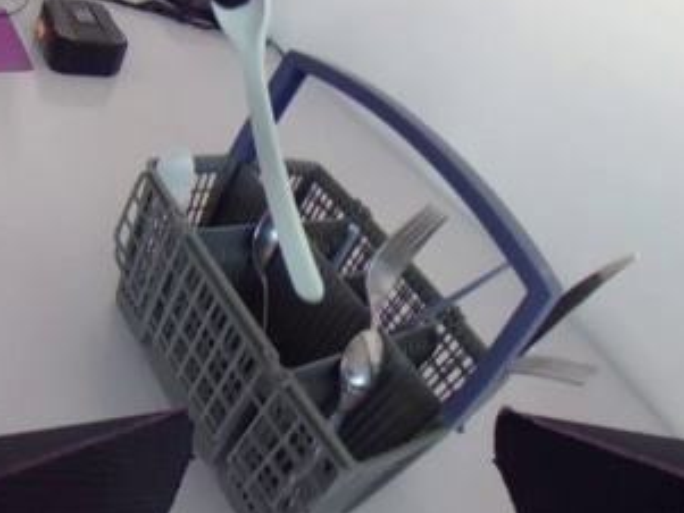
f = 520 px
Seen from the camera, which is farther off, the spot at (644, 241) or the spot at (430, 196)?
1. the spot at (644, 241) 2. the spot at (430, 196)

2

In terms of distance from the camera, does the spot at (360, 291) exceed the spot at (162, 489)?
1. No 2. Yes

2

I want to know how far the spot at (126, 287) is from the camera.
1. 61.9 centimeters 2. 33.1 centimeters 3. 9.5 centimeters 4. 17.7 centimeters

2

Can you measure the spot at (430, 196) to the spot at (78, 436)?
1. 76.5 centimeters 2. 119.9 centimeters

1

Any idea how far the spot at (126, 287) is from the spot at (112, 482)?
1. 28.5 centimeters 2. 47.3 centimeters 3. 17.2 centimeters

1

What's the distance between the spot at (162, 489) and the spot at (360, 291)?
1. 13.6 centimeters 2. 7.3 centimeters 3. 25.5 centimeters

3

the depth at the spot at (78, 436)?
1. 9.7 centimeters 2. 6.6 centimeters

2

